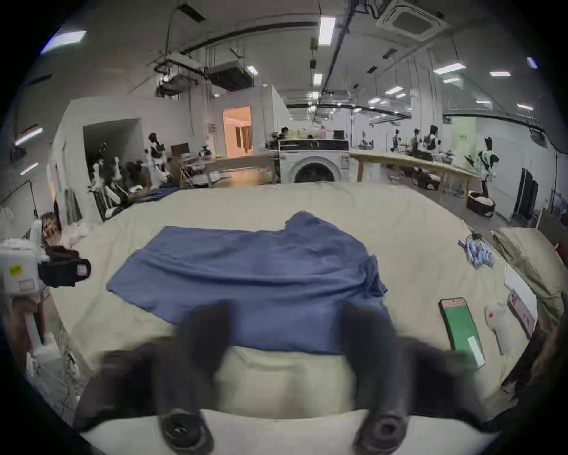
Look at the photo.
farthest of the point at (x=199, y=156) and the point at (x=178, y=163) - the point at (x=178, y=163)
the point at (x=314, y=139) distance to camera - 1.2 m
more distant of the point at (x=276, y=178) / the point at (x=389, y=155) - the point at (x=276, y=178)
